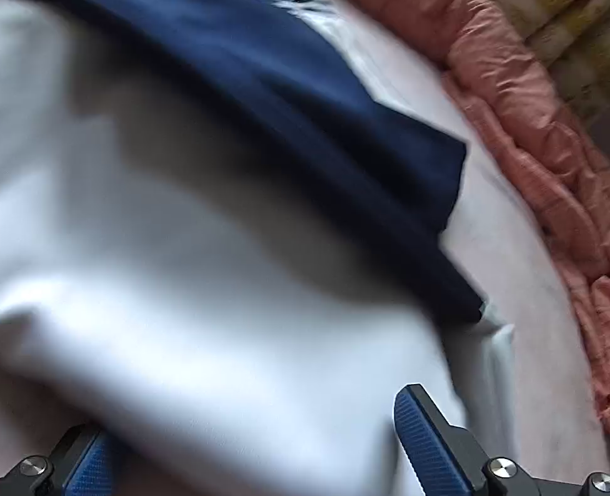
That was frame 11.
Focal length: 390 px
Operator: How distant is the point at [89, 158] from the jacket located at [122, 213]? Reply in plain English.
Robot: Straight line: 0.9 in.
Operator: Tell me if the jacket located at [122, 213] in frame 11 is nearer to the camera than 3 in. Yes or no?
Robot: No
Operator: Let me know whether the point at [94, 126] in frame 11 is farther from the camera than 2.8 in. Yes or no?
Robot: Yes
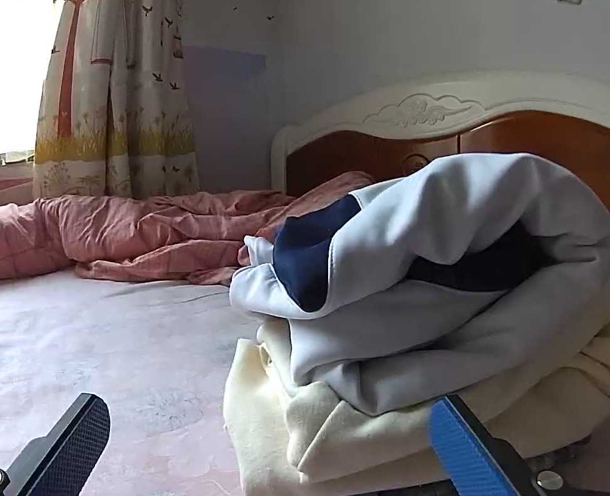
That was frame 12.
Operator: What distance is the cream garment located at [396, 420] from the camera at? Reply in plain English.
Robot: Close to 6.3 in.
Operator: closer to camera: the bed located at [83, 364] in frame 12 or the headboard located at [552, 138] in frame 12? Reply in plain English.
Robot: Going with the bed.
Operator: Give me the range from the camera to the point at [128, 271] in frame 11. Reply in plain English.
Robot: It's 4.1 in away.
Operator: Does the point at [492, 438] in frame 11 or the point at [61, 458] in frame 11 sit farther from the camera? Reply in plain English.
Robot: The point at [492, 438] in frame 11, it's more distant.
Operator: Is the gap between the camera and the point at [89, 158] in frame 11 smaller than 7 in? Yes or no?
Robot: Yes
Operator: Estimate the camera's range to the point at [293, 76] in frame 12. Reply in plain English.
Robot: Close to 62.2 in.
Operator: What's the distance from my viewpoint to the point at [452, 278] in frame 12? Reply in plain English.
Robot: The camera is 6.9 in from the point at [452, 278] in frame 12.
